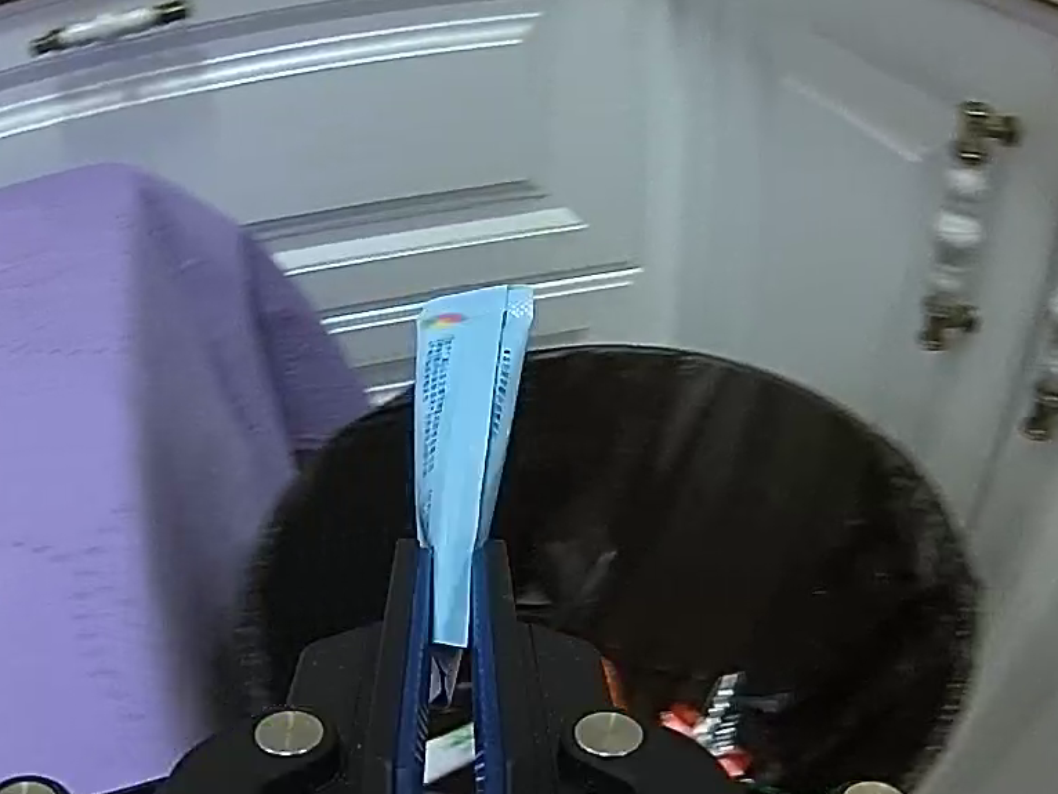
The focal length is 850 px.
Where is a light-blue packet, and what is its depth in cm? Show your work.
Position in the image: (468, 361)
Edge pixels: (414, 452), (502, 470)
Span in the image = sqrt((502 - 414)^2 + (470 - 452)^2) = 90 px
Physical span: about 1.5 cm
Depth = focal length * physical span / span in the image = 850 * 1.5 / 90 = 14.2 cm
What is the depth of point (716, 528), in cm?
39.5
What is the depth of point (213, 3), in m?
0.55
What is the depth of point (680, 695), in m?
0.40
